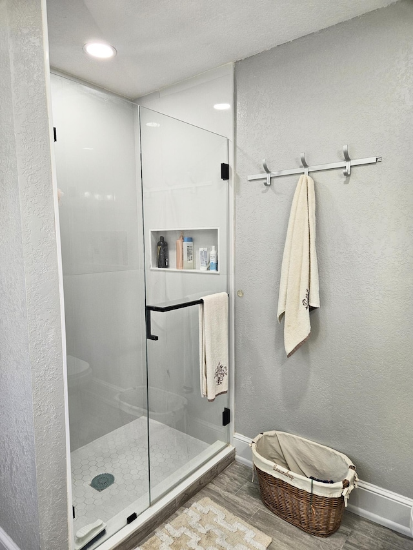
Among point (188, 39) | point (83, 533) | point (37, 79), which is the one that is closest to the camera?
point (37, 79)

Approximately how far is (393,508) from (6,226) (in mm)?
2021

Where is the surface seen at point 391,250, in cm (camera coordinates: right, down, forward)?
(82, -11, 157)

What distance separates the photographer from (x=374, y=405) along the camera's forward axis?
1.65 metres

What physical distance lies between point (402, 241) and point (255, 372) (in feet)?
3.42

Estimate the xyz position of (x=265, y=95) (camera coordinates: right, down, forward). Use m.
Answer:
(0.31, -0.95, 1.87)

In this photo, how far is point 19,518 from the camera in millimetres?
1367

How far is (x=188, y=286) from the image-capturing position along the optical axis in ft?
6.19

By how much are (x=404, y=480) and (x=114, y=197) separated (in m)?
1.82

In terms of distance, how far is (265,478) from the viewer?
1714 millimetres

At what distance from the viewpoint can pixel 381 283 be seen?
1599mm

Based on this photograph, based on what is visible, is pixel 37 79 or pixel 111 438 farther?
pixel 111 438

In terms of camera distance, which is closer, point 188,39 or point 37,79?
point 37,79

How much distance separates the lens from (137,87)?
2199mm

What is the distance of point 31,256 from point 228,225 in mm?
1169

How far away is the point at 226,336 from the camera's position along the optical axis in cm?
203

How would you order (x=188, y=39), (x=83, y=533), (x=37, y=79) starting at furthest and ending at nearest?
(x=188, y=39), (x=83, y=533), (x=37, y=79)

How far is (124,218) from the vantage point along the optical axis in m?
1.61

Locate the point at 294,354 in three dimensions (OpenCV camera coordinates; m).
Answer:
(0.47, 0.42, 1.88)

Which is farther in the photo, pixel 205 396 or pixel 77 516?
pixel 205 396

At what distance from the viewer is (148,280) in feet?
5.46

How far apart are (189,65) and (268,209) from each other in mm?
906

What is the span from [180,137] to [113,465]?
1.61 meters
